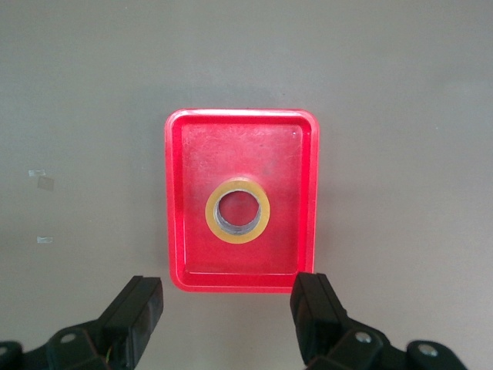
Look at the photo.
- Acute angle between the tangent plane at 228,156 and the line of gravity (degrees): 89 deg
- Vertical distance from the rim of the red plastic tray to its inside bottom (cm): 4.7 centimetres
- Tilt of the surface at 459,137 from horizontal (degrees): 0 deg
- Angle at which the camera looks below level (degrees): 81 deg
